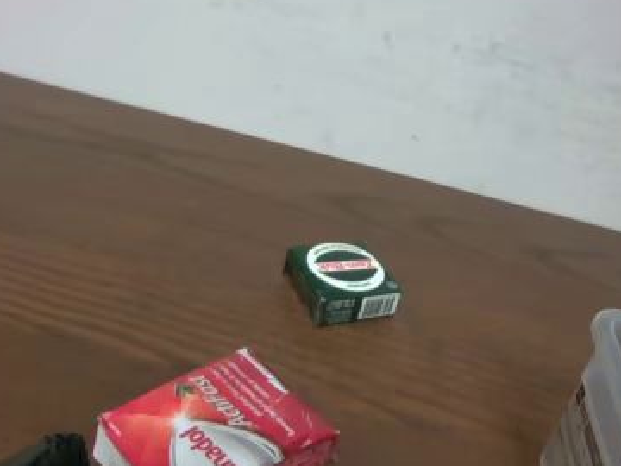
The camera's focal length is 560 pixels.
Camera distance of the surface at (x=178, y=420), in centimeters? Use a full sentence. From where the picture was taken, the surface at (x=178, y=420) is about 24.8 centimeters away.
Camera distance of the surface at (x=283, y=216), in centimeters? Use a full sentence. From where the picture was taken, the surface at (x=283, y=216) is about 49.1 centimeters away.
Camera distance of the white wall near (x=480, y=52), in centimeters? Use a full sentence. From where the picture was taken, the white wall near (x=480, y=52) is about 54.2 centimeters away.
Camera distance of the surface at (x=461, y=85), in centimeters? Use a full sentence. From where the picture was taken, the surface at (x=461, y=85) is about 56.1 centimeters away.
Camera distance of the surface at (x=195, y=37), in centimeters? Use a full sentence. From where the picture was taken, the surface at (x=195, y=37) is about 58.5 centimeters away.
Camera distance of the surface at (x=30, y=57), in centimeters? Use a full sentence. From where the picture was taken, the surface at (x=30, y=57) is about 62.9 centimeters away.
